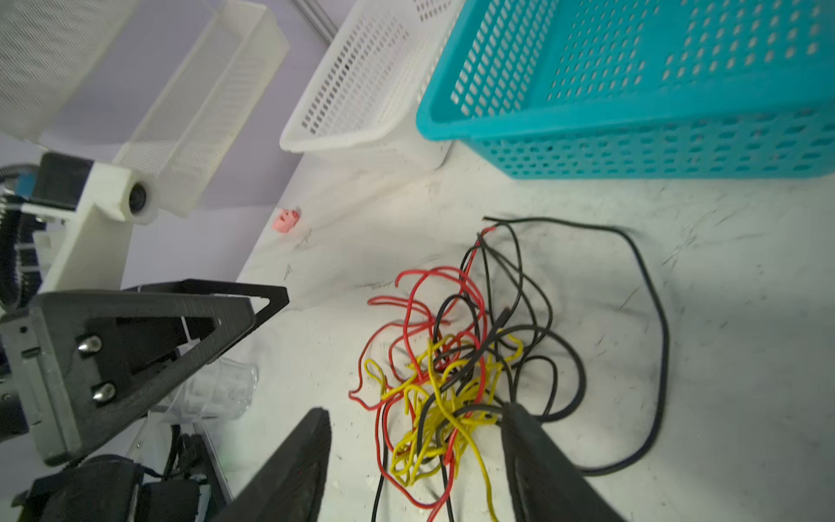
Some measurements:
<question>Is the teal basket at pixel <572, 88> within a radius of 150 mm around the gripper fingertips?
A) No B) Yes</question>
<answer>A</answer>
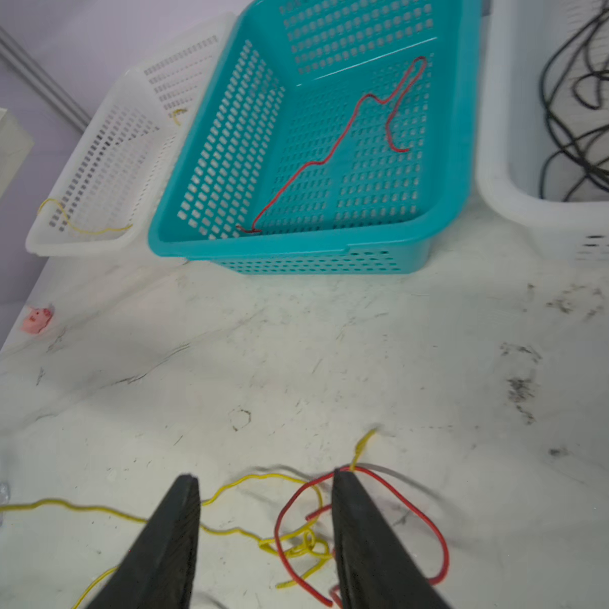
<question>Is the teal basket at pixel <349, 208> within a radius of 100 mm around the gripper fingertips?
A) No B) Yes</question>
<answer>A</answer>
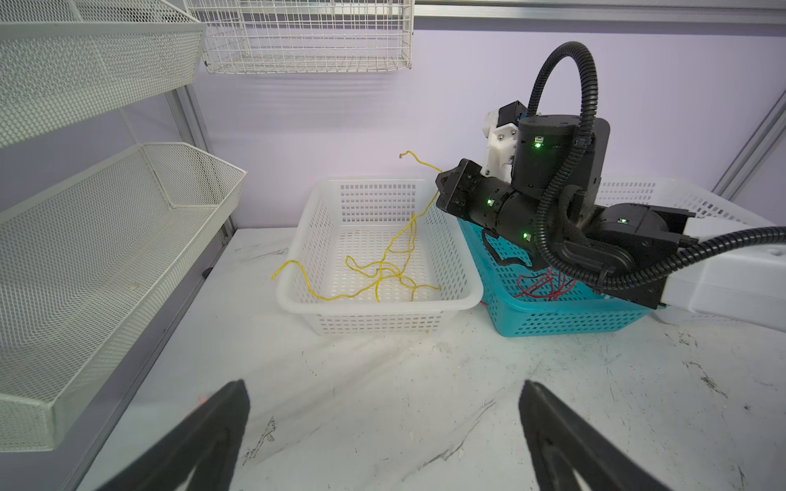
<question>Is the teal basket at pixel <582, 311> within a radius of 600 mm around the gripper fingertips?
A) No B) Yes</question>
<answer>B</answer>
